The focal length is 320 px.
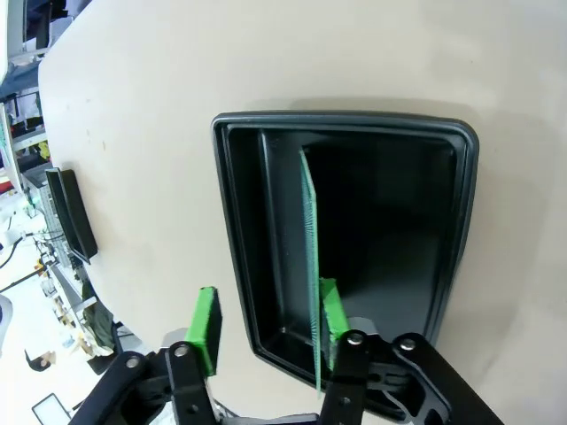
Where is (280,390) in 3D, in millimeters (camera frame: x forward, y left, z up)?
(312, 4, -184)

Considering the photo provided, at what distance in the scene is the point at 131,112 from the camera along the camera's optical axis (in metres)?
0.282

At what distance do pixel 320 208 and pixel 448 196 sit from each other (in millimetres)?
75

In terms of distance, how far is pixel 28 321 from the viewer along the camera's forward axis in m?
1.710

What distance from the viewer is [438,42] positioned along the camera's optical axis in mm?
114

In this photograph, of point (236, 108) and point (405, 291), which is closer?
point (405, 291)

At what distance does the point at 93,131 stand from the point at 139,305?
291 millimetres

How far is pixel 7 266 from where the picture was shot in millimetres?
1742

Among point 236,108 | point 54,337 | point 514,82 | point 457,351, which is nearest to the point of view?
point 514,82

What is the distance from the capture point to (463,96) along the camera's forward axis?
0.117 m

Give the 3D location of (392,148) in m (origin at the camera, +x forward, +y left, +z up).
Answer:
(0.146, -0.052, 0.034)

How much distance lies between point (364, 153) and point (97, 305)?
2686mm

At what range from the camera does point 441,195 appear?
13.8 cm

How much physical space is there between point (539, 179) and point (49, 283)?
8.446 ft

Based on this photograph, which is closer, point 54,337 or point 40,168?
point 54,337

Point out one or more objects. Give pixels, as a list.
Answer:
- green BCB (310, 258)

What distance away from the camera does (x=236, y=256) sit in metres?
0.206

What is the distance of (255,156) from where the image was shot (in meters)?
0.193
